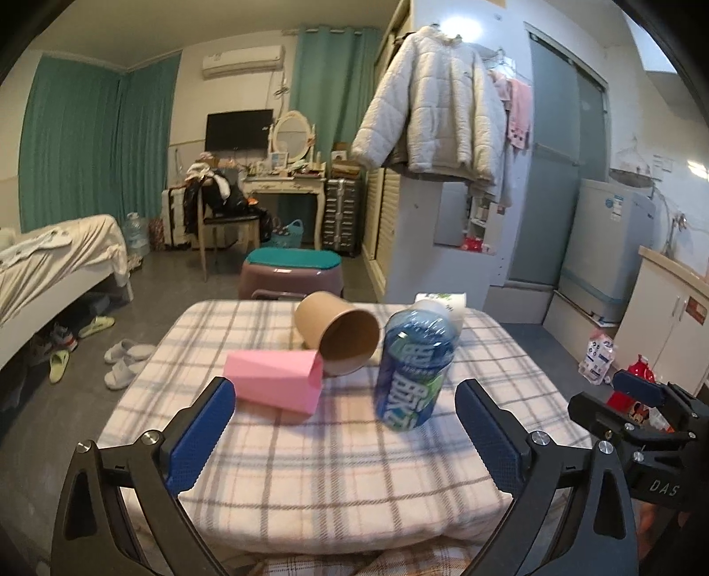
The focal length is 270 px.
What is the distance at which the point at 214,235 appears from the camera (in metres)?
2.07

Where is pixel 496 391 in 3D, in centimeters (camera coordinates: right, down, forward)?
(20.1, 11.7, 31.0)

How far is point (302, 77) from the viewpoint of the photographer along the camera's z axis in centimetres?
203.5

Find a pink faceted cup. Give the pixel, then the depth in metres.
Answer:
(275, 387), 0.247 metres

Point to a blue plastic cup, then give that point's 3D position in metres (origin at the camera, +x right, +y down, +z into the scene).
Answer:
(414, 368), at (0.060, 0.056, 0.225)

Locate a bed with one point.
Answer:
[53, 266]

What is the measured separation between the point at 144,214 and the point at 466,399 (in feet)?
12.31

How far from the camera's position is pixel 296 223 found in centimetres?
217.2

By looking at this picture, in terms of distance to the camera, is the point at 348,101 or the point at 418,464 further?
the point at 348,101

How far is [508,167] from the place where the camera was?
3.469 feet

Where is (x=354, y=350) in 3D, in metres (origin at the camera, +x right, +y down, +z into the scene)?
(0.013, 0.063, 0.362)

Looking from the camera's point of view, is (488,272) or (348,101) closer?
(488,272)

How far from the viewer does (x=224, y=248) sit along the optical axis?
2.49 metres

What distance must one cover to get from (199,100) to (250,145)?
92.6cm

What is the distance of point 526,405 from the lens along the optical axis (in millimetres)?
282

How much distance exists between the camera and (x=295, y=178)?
215.8cm

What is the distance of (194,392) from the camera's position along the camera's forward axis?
272mm

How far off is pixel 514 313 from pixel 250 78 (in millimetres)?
3220

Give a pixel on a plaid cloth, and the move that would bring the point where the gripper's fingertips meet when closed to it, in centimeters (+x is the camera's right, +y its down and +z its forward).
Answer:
[337,461], offset (-0.7, 11.0, 9.0)

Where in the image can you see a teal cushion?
(293, 258)

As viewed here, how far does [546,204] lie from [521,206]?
0.21 metres

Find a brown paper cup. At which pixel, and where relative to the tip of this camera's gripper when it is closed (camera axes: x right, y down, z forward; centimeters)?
[338,333], offset (-0.9, 0.9, 26.1)

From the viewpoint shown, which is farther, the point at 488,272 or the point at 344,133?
the point at 344,133
